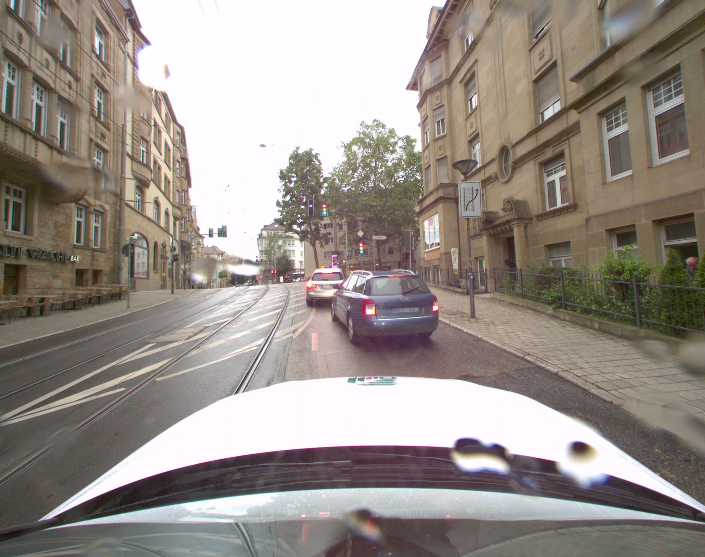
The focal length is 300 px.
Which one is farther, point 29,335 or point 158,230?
point 158,230

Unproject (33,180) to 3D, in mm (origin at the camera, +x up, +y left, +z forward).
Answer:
(3936, 12752, 12665)

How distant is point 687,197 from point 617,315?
2854 mm

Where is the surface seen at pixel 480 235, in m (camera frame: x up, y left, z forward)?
(2.22, -6.79, 15.40)

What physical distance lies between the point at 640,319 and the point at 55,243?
2028 cm

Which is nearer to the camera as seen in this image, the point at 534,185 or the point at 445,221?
the point at 534,185

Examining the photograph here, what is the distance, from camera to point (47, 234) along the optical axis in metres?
13.4

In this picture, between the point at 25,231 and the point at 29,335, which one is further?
the point at 25,231

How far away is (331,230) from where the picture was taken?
64036 mm

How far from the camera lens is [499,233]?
13790 millimetres

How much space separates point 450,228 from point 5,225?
63.6 ft

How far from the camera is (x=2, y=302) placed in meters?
10.9

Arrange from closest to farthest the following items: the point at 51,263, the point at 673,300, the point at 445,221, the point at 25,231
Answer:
the point at 673,300
the point at 25,231
the point at 51,263
the point at 445,221

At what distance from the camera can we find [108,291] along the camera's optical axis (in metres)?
16.6

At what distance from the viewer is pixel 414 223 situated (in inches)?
1678

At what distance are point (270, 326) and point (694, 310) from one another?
8.23m

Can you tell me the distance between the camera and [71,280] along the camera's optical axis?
15.0m

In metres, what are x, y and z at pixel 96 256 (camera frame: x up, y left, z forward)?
(1.21, 13.59, 16.80)

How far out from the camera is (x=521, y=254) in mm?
11582

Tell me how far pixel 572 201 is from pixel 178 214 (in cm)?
3635

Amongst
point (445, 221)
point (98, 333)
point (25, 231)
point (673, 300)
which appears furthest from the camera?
point (445, 221)

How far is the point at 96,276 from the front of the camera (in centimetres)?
1746

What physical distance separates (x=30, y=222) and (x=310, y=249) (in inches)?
2124
